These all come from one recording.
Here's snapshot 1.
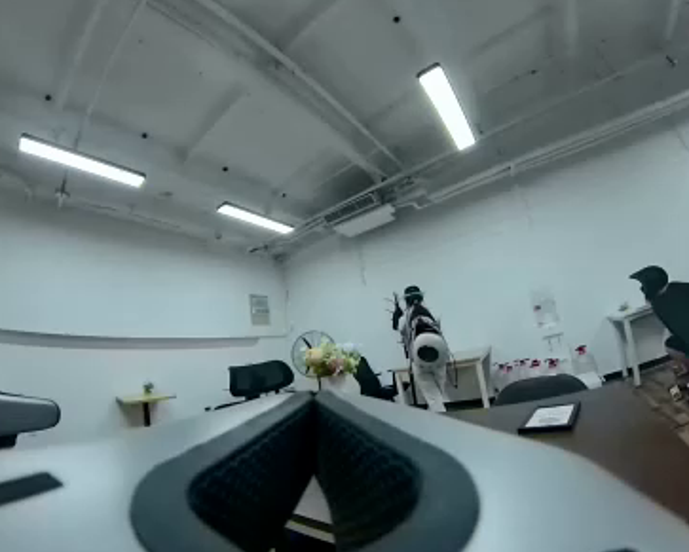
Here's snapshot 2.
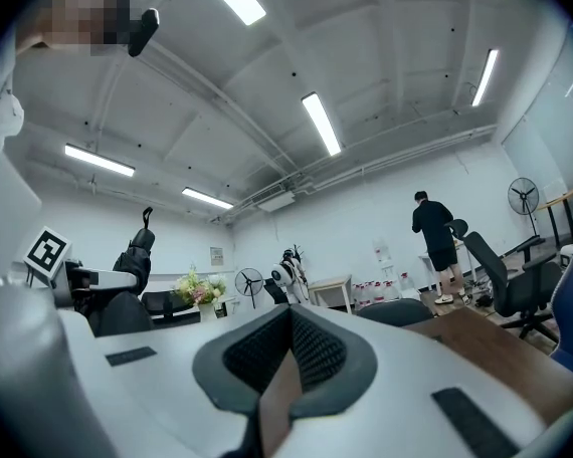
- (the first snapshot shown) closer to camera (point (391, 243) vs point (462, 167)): point (462, 167)
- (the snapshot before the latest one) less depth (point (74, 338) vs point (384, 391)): point (74, 338)
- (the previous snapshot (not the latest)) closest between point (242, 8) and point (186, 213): point (242, 8)
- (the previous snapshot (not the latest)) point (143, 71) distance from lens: 1.8 meters
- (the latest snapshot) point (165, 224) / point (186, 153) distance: 1.9 meters
